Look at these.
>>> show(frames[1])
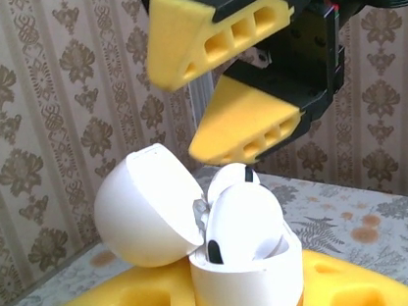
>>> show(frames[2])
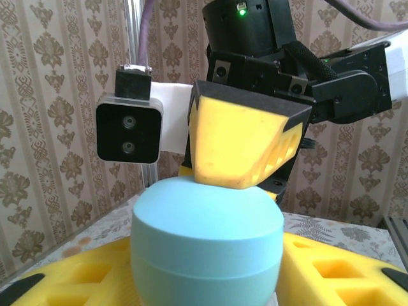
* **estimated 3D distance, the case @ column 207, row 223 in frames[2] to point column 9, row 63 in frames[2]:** 59.7 cm
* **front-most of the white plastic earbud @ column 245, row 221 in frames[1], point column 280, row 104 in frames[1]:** The white plastic earbud @ column 245, row 221 in frames[1]
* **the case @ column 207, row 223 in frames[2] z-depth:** 5.5 cm
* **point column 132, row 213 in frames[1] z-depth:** 6.5 cm
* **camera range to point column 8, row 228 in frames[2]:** 49.8 cm
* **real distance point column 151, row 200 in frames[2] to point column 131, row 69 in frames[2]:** 12.6 cm
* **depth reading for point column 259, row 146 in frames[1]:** 21.4 cm
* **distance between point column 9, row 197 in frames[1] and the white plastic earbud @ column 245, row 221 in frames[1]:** 59.5 cm
